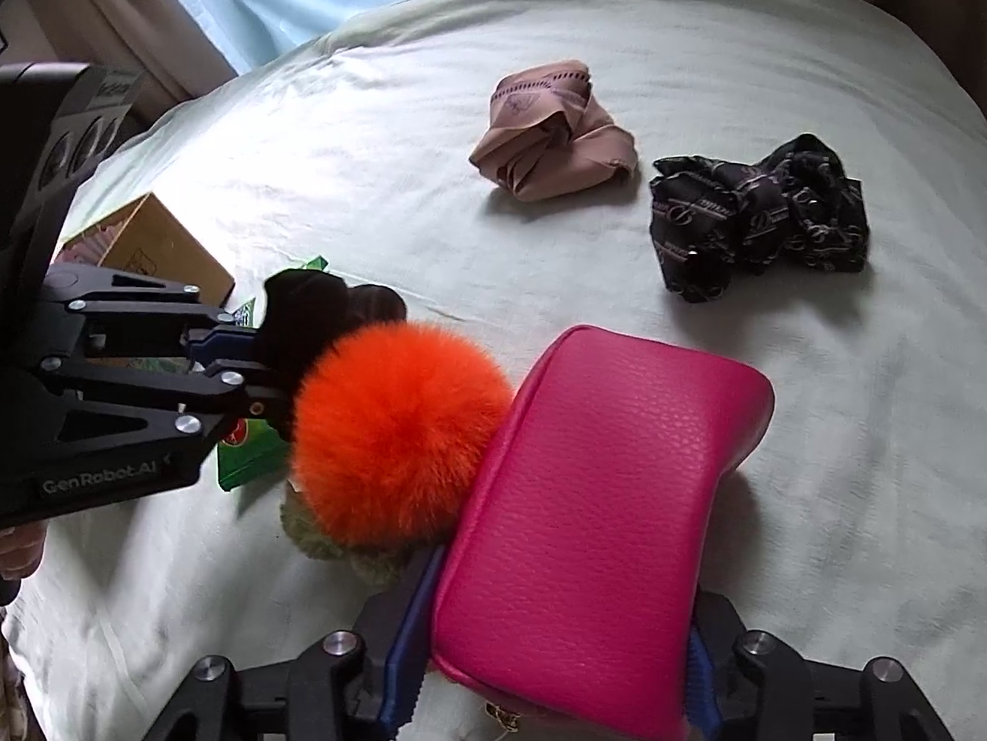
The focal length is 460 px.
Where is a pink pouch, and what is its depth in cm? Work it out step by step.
Pixel: (571, 573)
Endpoints: (471, 495), (700, 556)
Size in the image = sqrt((700 - 471)**2 + (556 - 495)**2) = 237 px
Real size ~ 5.1 cm
Depth = focal length * real size / size in the image = 460 * 5.1 / 237 = 9.9 cm
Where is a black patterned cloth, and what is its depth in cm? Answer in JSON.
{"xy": [721, 216], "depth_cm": 12.9}
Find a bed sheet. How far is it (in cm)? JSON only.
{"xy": [925, 505], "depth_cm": 11.1}
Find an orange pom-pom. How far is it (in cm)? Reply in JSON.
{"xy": [399, 409], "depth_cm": 10.4}
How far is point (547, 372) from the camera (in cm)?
11.2
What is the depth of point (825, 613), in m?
0.108
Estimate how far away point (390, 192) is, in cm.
23.0
